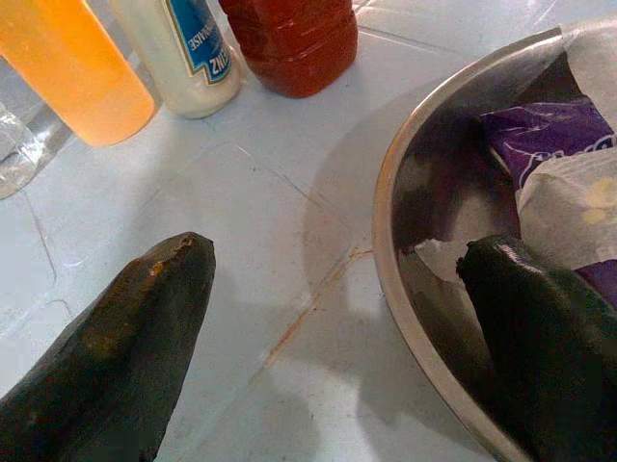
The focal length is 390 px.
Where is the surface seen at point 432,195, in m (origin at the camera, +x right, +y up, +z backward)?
(0.047, 0.011, -0.138)

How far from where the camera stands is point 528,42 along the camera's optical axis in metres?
0.13

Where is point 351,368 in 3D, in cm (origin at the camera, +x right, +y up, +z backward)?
(1.6, -4.7, -12.6)

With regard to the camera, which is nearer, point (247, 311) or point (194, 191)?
point (247, 311)

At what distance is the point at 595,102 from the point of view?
4.83 inches

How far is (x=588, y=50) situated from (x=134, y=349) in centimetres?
15.9

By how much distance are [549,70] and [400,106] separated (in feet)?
0.23

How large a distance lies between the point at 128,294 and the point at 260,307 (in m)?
0.08

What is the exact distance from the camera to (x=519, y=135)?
0.419 ft

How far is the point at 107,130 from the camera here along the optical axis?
0.754 feet

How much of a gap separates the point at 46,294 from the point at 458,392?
0.600 feet

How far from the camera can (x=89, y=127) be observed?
0.746ft

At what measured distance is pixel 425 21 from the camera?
0.746ft

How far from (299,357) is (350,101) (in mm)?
134

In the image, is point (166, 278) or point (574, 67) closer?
point (166, 278)

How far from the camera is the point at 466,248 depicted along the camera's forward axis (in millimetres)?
127

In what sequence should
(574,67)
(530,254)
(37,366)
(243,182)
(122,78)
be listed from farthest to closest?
1. (122,78)
2. (243,182)
3. (574,67)
4. (530,254)
5. (37,366)

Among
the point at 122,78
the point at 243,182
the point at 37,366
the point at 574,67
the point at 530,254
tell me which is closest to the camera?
the point at 37,366

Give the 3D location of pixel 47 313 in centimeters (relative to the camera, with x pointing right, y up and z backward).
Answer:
(-11.4, -3.9, -17.2)

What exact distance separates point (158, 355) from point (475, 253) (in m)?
0.07

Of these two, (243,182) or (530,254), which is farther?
(243,182)

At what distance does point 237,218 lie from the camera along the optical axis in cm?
17.6

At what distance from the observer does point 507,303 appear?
7.9cm
